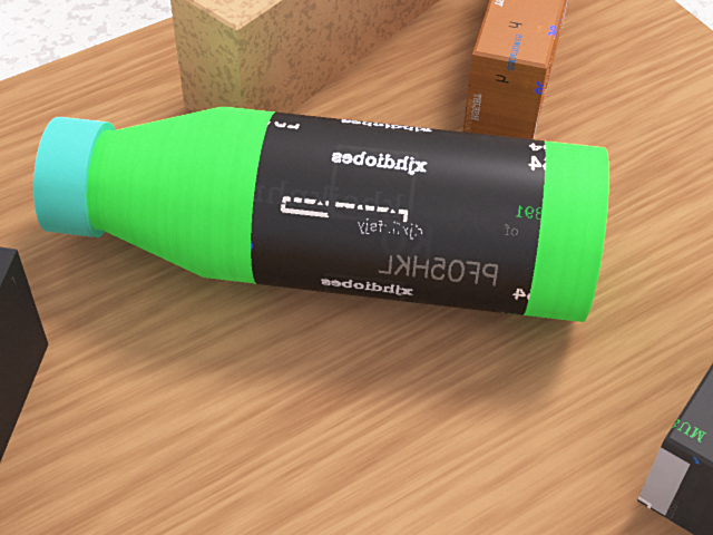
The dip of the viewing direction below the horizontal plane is 51 deg.
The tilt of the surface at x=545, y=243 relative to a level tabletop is 49 deg.
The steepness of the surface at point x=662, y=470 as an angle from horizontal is 90 deg.
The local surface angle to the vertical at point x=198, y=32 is 0 deg.
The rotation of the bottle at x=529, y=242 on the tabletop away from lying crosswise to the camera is 8 deg.
